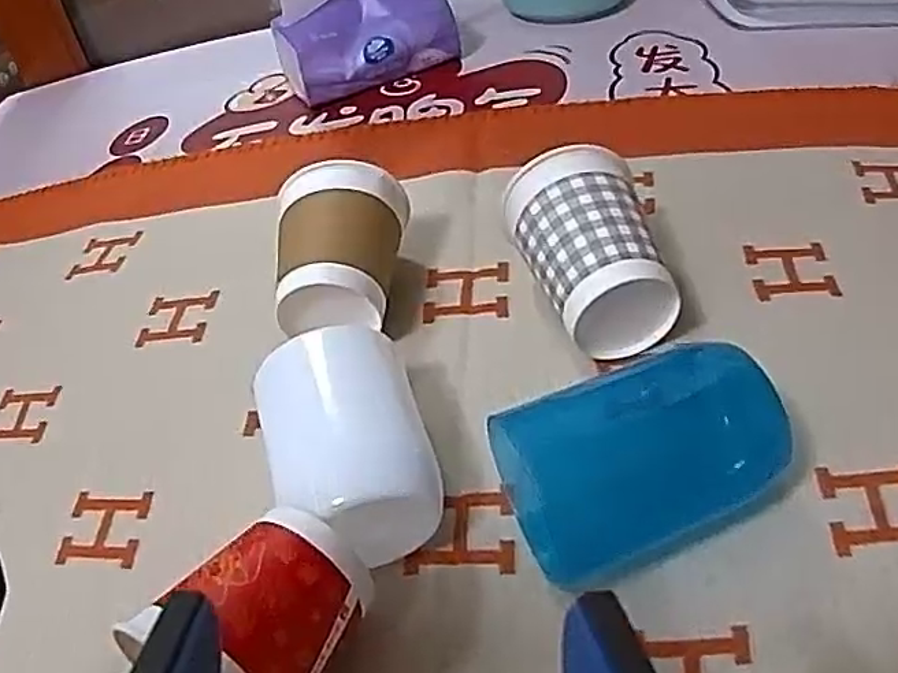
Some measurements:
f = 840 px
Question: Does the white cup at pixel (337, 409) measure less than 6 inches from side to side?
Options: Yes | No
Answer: Yes

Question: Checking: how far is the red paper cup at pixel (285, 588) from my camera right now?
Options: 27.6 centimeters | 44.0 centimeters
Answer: 27.6 centimeters

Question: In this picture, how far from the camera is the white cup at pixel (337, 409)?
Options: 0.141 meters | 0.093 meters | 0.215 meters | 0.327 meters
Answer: 0.327 meters

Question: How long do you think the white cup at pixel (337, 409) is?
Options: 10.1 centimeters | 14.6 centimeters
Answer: 10.1 centimeters

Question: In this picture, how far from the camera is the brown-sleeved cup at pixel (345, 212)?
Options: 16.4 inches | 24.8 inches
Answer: 16.4 inches

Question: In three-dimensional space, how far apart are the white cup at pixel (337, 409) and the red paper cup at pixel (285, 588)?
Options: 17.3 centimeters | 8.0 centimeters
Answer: 8.0 centimeters

